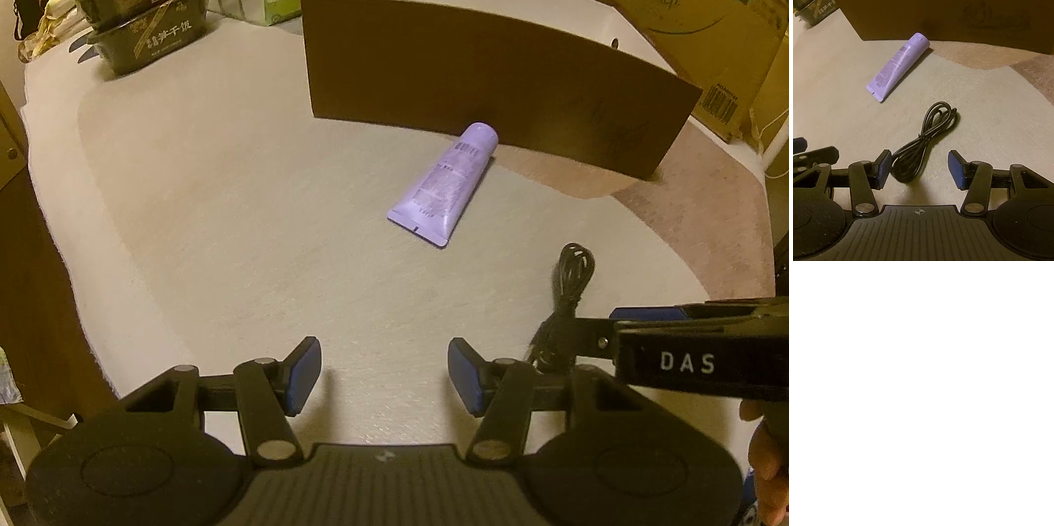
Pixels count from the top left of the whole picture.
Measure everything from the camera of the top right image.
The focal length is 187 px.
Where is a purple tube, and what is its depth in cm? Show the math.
Position in the image: (897, 67)
Opposite edges: (873, 95), (923, 35)
Apparent size = √((923 - 873)² + (95 - 35)²) = 78 px
True size ≈ 11.0 cm
Distance from the camera = focal length · true size / apparent size = 187 · 11.0 / 78 = 26.4 cm
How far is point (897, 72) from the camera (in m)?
0.25
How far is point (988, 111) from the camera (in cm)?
19.6
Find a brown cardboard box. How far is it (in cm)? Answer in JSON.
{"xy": [957, 12], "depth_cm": 21.2}
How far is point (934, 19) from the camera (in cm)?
23.7
